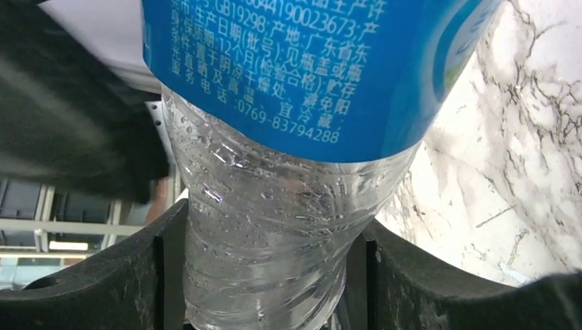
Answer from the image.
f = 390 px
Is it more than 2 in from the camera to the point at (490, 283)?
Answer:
yes
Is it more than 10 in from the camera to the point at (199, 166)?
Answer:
no
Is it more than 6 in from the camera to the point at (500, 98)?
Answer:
yes
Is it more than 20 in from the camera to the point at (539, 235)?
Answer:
no
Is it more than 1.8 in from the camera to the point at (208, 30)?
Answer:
yes
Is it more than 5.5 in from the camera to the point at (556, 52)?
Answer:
yes
